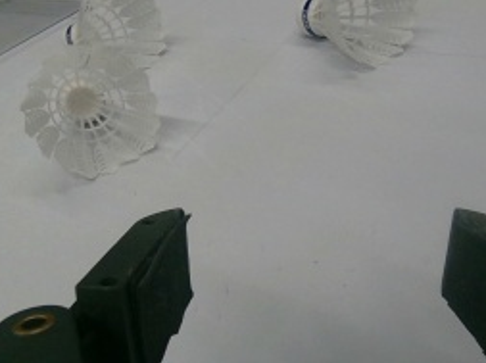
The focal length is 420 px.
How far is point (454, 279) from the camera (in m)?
0.09
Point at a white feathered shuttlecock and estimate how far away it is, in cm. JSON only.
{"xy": [364, 22], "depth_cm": 26.3}
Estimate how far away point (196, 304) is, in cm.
15.7
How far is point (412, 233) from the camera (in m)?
0.17
